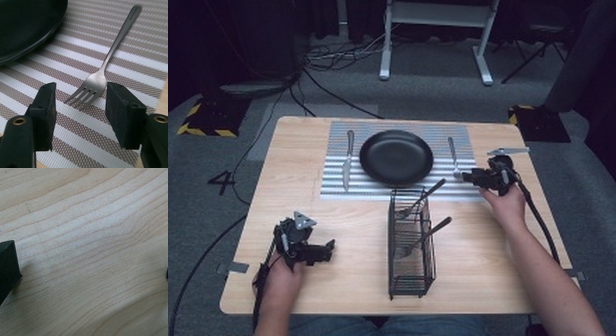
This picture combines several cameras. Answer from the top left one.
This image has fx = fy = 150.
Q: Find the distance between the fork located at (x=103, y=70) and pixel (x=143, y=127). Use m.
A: I get 0.11 m.
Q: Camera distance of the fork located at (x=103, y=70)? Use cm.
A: About 18 cm.
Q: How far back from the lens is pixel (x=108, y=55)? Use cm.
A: That's 19 cm.
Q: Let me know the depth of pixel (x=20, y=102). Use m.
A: Maybe 0.17 m.
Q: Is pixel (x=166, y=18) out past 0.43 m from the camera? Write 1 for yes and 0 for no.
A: 0
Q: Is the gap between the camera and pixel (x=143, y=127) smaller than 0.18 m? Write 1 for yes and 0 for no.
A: 1
